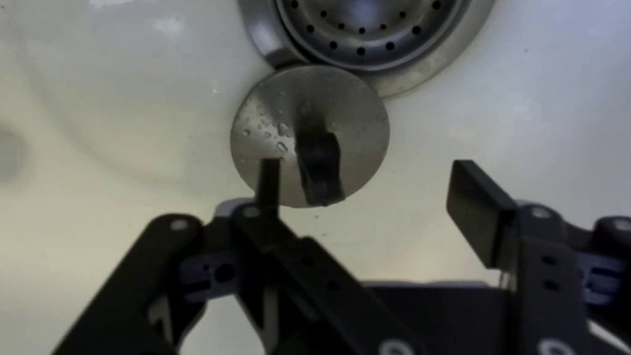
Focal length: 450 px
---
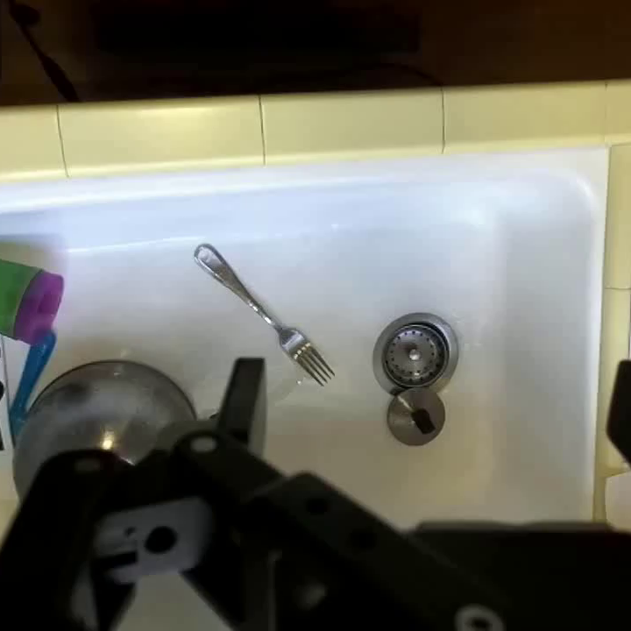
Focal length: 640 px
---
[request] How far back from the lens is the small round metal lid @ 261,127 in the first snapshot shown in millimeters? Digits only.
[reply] 202
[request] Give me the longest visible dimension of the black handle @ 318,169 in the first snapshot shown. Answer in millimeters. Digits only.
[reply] 32
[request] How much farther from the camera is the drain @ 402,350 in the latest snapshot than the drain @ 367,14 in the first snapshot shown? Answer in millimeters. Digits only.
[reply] 599
